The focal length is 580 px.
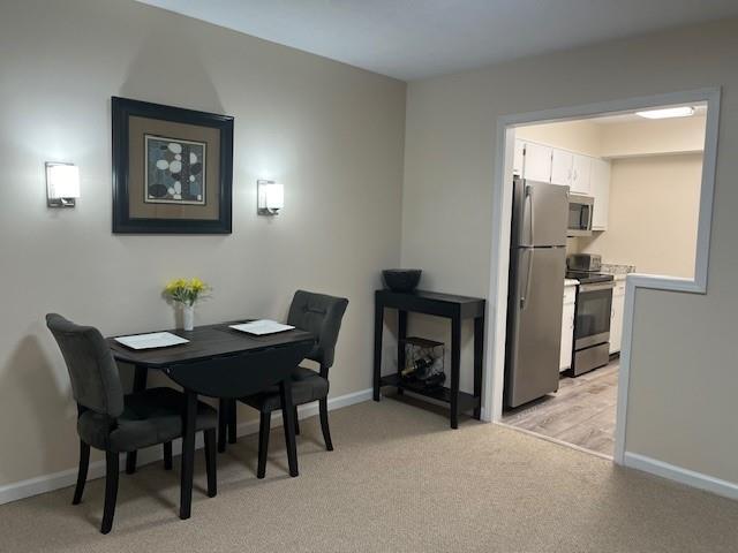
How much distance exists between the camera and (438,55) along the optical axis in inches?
144

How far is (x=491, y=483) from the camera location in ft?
9.93

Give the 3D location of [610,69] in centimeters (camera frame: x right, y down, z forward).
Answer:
(137, -117, 328)

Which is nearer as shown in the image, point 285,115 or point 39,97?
point 39,97

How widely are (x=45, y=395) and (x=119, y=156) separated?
121 centimetres

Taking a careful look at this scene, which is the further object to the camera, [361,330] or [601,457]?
[361,330]

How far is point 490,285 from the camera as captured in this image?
3.93m

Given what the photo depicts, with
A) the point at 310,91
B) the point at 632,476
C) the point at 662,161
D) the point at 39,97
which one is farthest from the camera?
the point at 662,161

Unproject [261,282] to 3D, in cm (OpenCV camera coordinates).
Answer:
(-67, 4, 359)

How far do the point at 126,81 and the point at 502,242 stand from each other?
2.44m

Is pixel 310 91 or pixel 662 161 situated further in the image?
pixel 662 161

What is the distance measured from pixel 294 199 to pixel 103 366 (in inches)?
69.0

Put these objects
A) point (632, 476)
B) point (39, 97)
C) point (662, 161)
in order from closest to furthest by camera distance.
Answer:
point (39, 97) < point (632, 476) < point (662, 161)

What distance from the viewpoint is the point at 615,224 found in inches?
236

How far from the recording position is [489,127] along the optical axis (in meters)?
3.88

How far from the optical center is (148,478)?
296 cm

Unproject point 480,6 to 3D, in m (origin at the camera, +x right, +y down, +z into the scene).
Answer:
(0.54, -1.30, 2.79)

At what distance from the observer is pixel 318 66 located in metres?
3.76

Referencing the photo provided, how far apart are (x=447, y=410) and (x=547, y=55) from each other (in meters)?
2.45

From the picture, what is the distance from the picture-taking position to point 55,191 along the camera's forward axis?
104 inches

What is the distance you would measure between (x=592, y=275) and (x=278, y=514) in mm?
3802

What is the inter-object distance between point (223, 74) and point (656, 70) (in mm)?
2375

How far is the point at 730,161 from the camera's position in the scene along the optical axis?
286cm
